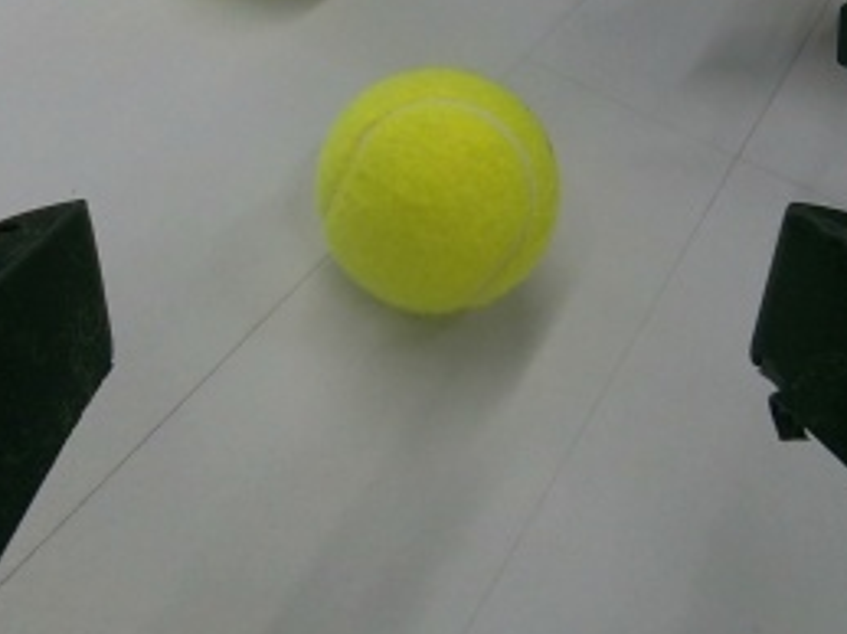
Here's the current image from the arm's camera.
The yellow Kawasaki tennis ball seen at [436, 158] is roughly 0.061 metres across.
